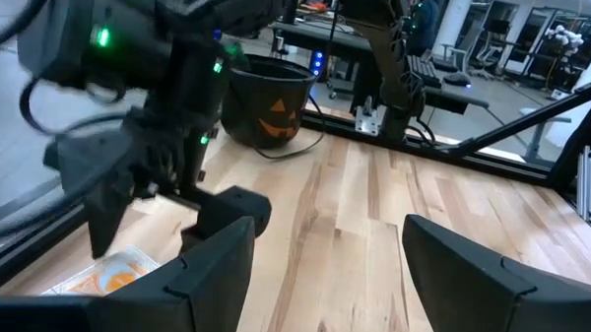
<question>For the spot at (579,8) and the spot at (390,88), which is farther from the camera? Answer in JSON.</question>
<answer>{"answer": "spot at (579,8)"}</answer>
<question>closer to camera: the spot at (560,165) or the spot at (432,313)? Answer in JSON.</question>
<answer>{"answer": "spot at (432,313)"}</answer>
<question>Quick one: the spot at (252,110) nearer the lens than the spot at (181,176)? Answer in JSON.</question>
<answer>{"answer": false}</answer>
<question>Let me know the depth of the spot at (386,32). Measure in inches. Answer in JSON.</question>
<answer>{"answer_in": 17.7}</answer>
<question>Estimate how far the spot at (252,110) lies from the spot at (390,88) in the physical scene. Measure in inches. Answer in JSON.</question>
<answer>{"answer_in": 10.7}</answer>
